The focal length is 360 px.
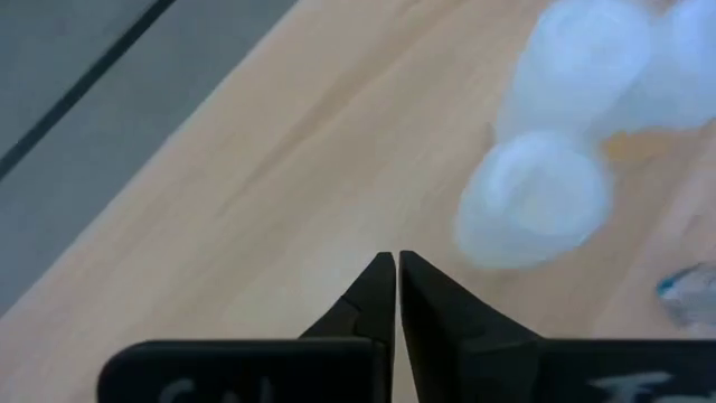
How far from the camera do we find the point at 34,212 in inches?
50.42

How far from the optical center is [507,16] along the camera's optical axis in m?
0.167

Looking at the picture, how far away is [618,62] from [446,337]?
9.9 cm

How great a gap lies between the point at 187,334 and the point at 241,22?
1.477 m

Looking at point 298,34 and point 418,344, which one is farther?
point 298,34

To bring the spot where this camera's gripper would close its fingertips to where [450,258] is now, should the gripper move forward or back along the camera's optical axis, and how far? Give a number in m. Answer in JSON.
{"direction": "forward", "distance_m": 0.032}

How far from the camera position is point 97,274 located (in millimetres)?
158

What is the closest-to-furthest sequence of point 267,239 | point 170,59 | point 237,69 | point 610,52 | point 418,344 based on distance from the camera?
1. point 418,344
2. point 610,52
3. point 267,239
4. point 237,69
5. point 170,59

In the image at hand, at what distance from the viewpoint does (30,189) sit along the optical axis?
1.306 meters

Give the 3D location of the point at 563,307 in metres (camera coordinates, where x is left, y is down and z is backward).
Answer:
(-0.074, 0.037, -0.132)

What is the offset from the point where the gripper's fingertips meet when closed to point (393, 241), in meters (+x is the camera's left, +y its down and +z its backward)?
(-0.003, -0.005, -0.037)

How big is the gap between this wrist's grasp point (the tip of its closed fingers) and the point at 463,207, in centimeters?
4.9

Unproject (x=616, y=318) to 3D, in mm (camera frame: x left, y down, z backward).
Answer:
(-92, 41, -129)

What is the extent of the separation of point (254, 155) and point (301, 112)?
0.029 meters

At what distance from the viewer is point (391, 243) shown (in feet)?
0.479

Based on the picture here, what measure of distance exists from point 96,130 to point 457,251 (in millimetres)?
1584

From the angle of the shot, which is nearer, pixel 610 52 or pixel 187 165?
pixel 610 52

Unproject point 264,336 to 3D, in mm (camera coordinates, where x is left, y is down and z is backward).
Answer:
(38, 52, -143)

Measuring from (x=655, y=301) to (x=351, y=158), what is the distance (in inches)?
4.95

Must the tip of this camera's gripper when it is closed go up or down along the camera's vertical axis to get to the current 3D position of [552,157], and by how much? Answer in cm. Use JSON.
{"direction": "up", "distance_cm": 3.5}

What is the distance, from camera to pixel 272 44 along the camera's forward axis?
0.178m

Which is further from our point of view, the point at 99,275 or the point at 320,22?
the point at 320,22

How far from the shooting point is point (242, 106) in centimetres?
17.1

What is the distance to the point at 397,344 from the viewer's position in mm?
135

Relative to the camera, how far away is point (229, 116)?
17.1cm

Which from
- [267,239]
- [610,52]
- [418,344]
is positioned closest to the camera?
[418,344]

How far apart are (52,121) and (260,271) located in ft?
5.568
